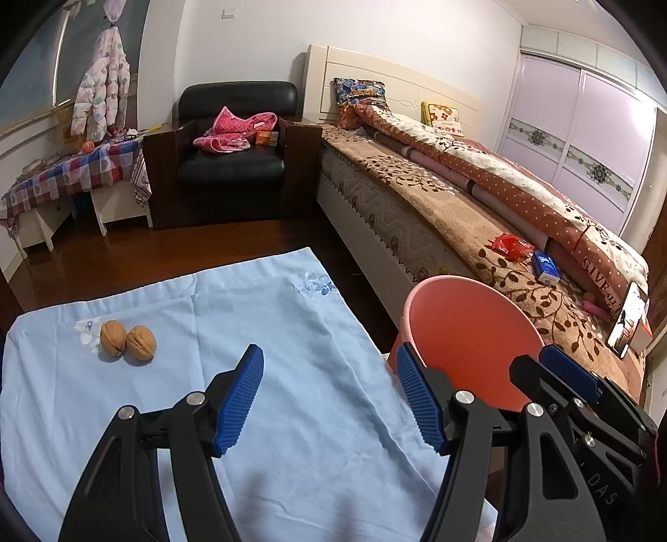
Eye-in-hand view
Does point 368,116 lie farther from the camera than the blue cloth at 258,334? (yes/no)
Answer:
yes
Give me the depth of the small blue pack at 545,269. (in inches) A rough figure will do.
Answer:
around 16 inches
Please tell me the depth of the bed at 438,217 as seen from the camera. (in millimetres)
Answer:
around 582 millimetres
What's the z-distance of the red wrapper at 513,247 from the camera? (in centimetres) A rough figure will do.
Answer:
around 45 centimetres
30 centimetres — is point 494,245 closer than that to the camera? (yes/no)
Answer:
no
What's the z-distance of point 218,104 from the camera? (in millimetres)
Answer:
around 1214 millimetres
